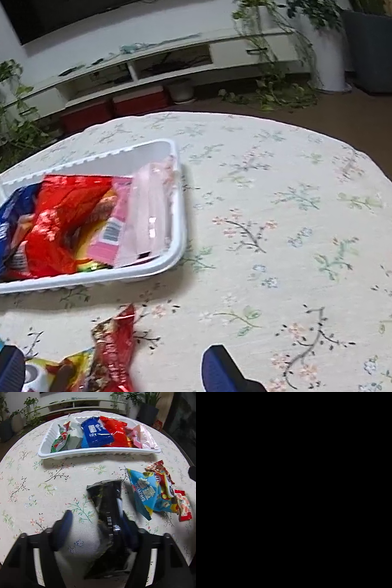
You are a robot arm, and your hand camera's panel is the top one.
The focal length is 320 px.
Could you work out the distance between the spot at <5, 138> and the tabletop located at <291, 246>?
2262 mm
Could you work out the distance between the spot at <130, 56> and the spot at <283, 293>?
2006 mm
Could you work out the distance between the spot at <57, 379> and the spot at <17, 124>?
2174 mm
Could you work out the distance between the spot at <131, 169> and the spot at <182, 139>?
92 mm
